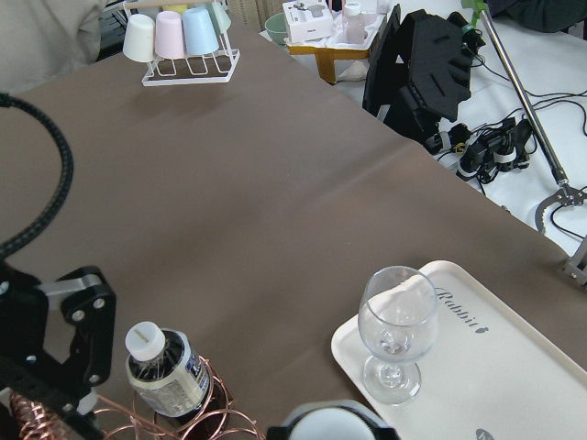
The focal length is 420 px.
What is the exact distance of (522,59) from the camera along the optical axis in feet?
3.598

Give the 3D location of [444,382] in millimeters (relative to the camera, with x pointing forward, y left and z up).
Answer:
(509, -180, -197)

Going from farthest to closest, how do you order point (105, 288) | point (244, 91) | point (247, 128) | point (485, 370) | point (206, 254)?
point (244, 91), point (247, 128), point (206, 254), point (485, 370), point (105, 288)

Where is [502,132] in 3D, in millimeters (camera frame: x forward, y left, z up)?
(760, -372, 155)

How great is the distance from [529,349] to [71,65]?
72.81 inches

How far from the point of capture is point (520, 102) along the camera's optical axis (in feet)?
3.245

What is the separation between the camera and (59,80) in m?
1.143

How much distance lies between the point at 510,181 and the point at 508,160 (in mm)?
75

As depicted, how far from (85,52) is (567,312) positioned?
1848mm

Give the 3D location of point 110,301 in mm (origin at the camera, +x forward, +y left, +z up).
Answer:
(205, 89, -40)

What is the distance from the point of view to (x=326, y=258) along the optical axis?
650 mm

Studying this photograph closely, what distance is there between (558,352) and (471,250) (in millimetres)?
172

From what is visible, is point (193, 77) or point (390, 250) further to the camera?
point (193, 77)

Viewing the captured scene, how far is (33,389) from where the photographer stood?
0.197 meters

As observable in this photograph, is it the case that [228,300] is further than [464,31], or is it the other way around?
[464,31]

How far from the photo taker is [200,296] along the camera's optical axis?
0.637m

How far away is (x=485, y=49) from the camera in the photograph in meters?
1.139

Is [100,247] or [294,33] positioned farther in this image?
[294,33]

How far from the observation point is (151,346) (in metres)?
0.358

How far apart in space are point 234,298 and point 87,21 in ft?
5.029

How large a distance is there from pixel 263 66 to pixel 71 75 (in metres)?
0.541

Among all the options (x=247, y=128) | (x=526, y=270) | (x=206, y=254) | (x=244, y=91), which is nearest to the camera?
(x=526, y=270)

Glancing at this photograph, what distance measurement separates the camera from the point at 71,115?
3.343 feet
